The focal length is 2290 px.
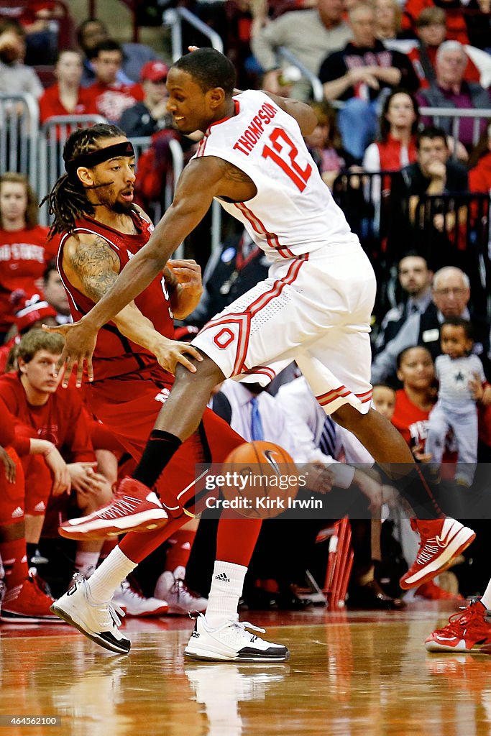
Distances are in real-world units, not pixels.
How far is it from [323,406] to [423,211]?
30.8 ft

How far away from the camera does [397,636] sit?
10.3 metres

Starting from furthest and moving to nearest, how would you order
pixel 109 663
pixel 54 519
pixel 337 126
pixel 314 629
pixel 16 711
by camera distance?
pixel 337 126
pixel 54 519
pixel 314 629
pixel 109 663
pixel 16 711

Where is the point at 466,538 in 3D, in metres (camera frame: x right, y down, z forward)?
(0.90, 0.69, 9.31)

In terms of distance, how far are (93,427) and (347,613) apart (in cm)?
201

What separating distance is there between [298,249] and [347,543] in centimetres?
580

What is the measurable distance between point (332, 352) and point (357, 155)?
11867mm

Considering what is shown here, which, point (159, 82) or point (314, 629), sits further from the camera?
point (159, 82)

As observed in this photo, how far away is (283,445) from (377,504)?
2.27ft

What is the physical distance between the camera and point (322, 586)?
1449 centimetres

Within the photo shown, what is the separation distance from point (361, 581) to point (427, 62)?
985cm

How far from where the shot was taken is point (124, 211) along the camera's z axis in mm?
9594

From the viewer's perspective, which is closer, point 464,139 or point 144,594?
point 144,594

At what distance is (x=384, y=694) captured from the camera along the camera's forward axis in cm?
704

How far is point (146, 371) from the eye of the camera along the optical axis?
9.37 metres

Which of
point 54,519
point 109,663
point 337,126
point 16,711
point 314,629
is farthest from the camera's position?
point 337,126

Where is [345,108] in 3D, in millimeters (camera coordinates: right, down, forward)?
(906, -2350, 20797)

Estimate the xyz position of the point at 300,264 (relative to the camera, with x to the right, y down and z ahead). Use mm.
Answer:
(205, -387, 8609)

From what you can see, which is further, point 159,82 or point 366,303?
point 159,82

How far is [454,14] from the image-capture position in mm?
23984

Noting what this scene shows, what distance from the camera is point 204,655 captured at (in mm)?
8641

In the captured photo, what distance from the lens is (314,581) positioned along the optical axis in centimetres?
1427

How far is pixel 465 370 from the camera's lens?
15687mm
